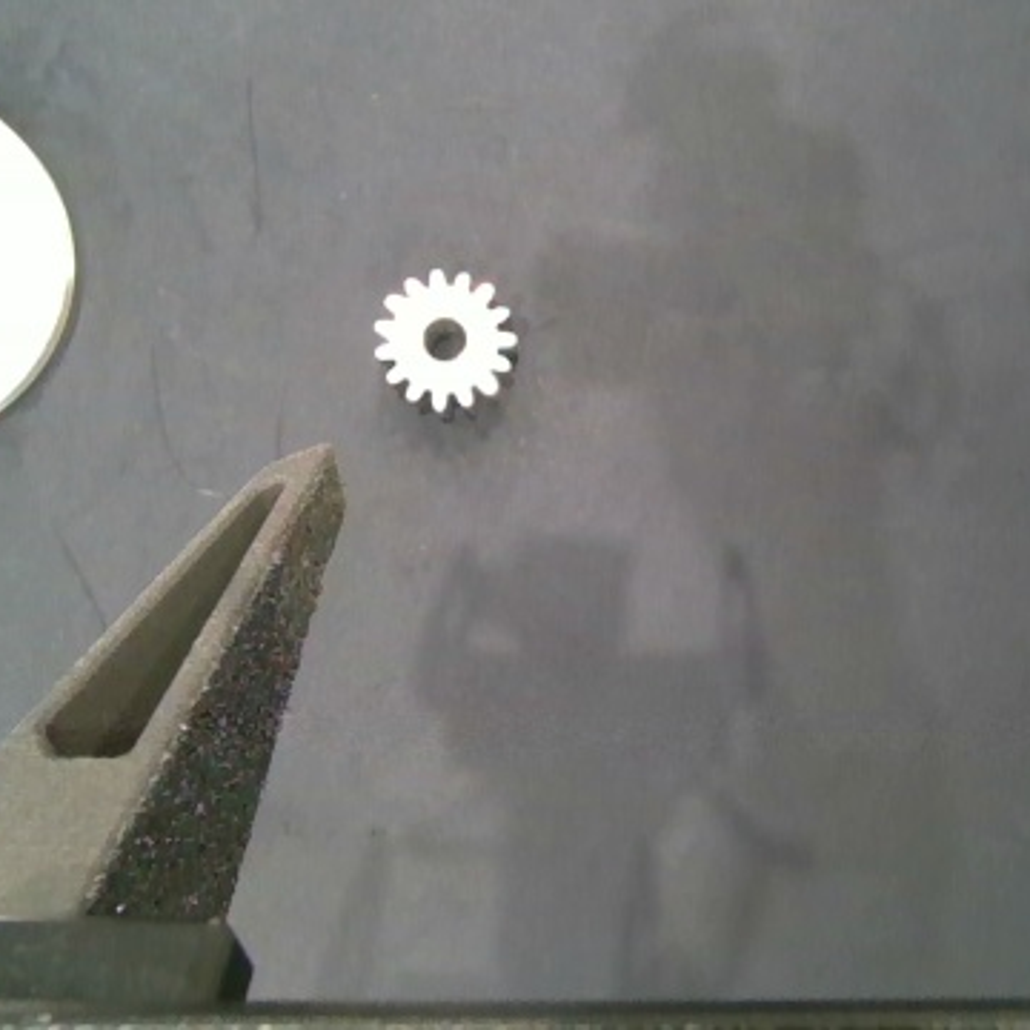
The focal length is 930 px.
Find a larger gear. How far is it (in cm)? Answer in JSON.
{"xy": [444, 347], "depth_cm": 34.5}
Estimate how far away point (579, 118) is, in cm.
36.4
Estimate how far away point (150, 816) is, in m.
0.075
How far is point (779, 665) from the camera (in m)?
0.368
